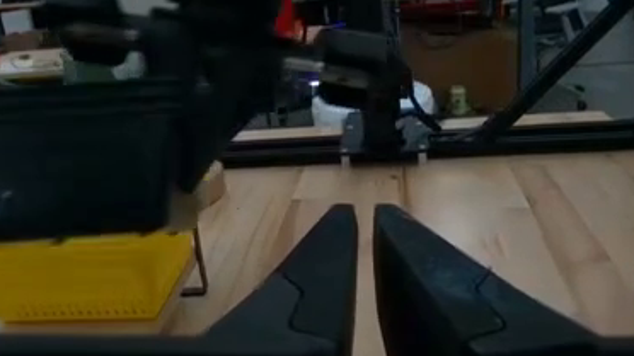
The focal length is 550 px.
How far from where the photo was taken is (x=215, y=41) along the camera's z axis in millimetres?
283

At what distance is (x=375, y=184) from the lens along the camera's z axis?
73.7cm

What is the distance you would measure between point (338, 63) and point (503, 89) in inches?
95.38

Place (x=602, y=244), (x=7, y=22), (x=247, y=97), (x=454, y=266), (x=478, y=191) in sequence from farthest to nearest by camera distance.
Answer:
1. (x=7, y=22)
2. (x=478, y=191)
3. (x=602, y=244)
4. (x=247, y=97)
5. (x=454, y=266)

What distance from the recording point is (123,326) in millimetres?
418

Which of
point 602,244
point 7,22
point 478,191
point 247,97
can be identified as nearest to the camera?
point 247,97

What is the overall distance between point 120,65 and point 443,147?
564 mm

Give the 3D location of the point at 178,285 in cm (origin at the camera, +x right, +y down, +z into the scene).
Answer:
(-11.2, 8.6, 45.2)

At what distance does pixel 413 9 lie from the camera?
2645 millimetres

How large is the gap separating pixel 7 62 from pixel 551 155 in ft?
8.95

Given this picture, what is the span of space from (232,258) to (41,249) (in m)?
0.23

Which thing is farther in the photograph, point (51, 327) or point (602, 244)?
point (602, 244)

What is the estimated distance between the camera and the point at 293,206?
2.281 feet

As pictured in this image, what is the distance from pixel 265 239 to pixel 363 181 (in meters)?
0.19

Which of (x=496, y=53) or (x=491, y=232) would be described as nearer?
(x=491, y=232)

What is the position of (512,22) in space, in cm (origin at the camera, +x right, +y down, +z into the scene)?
(92.8, -73.8, 256.2)

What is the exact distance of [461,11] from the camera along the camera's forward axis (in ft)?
8.62

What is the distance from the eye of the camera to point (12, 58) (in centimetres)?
274.3

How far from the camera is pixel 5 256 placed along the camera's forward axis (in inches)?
15.69

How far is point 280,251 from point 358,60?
34.0 cm

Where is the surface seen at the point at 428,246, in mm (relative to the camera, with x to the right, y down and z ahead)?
(17, 10, 86)

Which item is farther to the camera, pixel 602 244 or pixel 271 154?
pixel 271 154

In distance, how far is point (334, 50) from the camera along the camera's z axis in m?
0.29
